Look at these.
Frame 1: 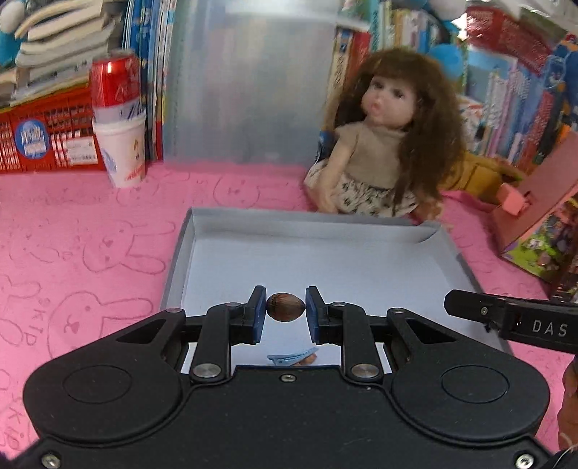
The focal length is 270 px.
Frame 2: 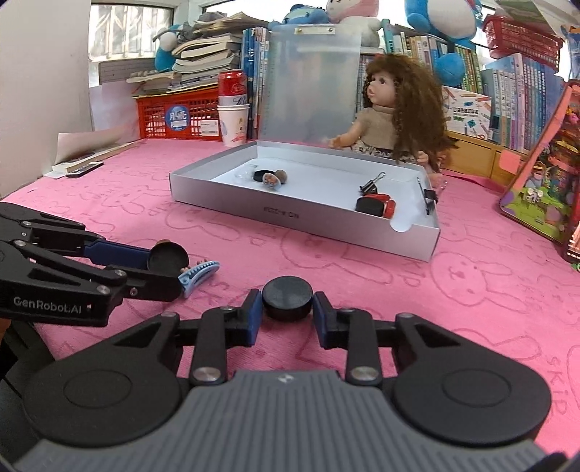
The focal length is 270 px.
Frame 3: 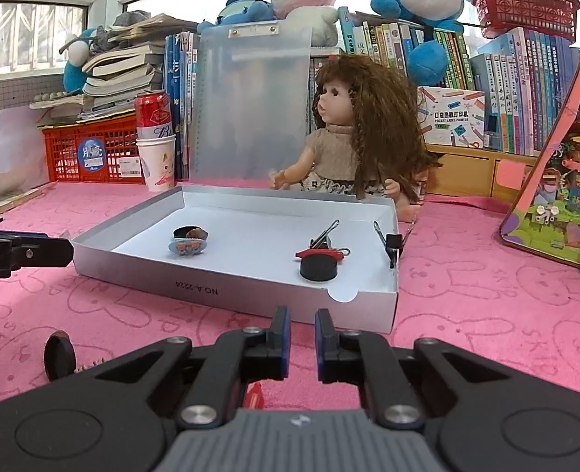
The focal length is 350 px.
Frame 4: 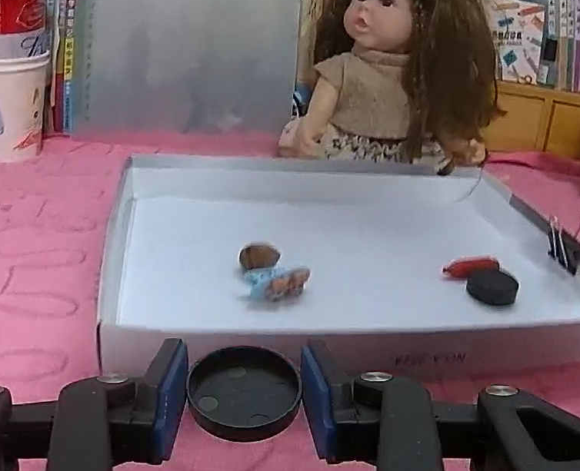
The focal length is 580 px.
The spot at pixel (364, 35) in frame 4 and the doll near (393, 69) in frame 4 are 4.3 centimeters apart.
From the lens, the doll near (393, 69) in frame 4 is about 50.7 centimeters away.
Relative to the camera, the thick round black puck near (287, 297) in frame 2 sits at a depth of 15.4 centimeters.
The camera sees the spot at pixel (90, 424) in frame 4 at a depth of 8.1 centimeters.
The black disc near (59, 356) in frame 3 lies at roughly 17.8 centimeters from the camera.
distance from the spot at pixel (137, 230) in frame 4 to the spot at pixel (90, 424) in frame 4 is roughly 31.3 centimeters
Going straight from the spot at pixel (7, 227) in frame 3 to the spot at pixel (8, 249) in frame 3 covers 45.1 centimeters.
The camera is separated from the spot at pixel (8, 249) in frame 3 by 13.4 centimeters.
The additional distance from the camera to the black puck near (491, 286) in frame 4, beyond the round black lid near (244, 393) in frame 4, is 18.9 centimeters.
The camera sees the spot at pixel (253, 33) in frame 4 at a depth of 56.2 centimeters.
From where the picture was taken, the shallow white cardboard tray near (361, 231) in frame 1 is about 29.6 centimeters away.
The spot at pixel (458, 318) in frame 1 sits 23.4 centimeters from the camera.
